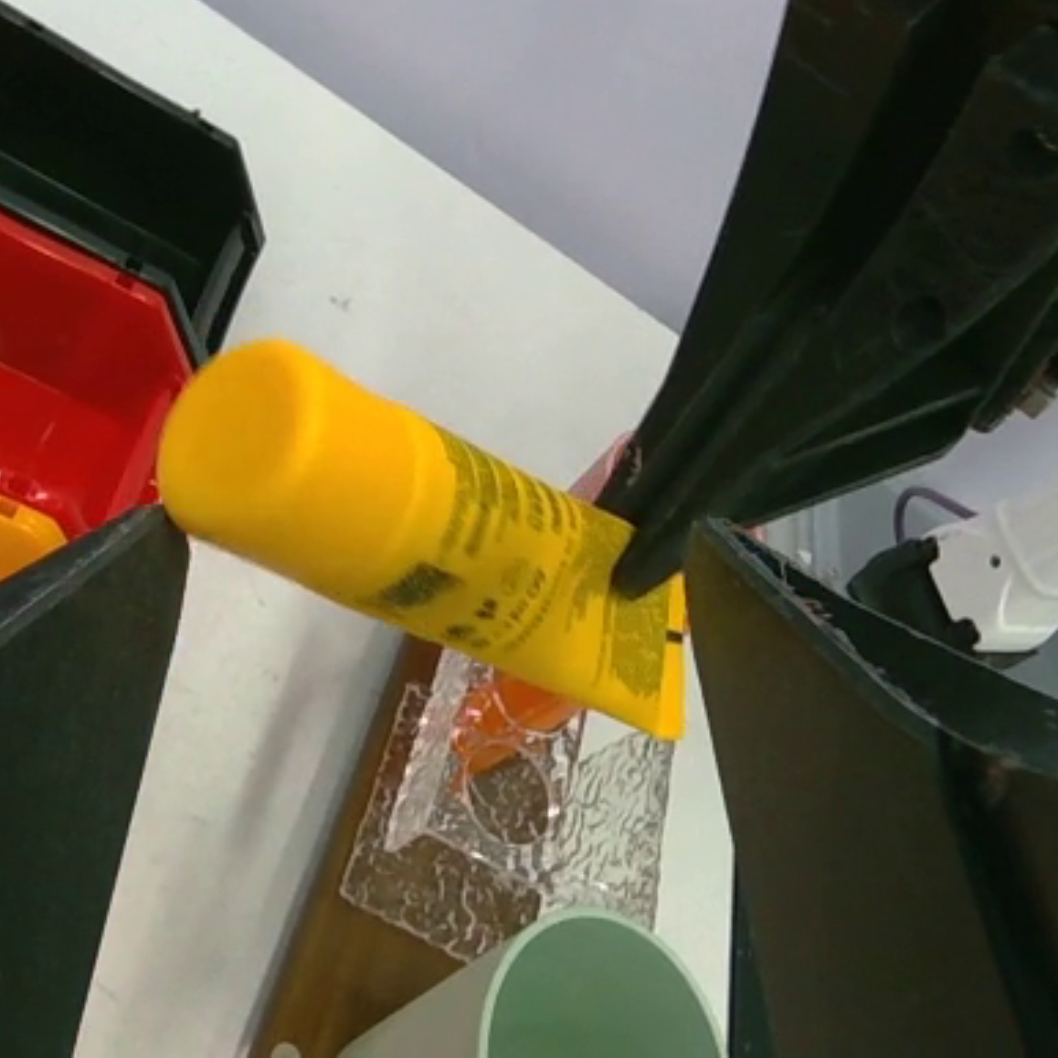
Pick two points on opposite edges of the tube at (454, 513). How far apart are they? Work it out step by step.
Physical size ≈ 2.9 cm
Opposite edges: (398, 626), (485, 452)
Apparent size = √((485 − 398)² + (626 − 452)²) = 195 px
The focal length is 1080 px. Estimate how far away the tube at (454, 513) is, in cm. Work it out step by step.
Distance from the camera = focal length × physical size ÷ apparent size = 1080 × 2.9 ÷ 195 = 16.1 cm
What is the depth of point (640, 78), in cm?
74.9
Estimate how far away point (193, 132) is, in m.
0.529
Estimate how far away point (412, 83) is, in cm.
78.3
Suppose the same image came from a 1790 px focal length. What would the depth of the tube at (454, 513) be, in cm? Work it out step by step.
Distance from the camera = focal length × physical size ÷ apparent size = 1790 × 2.9 ÷ 195 = 26.6 cm
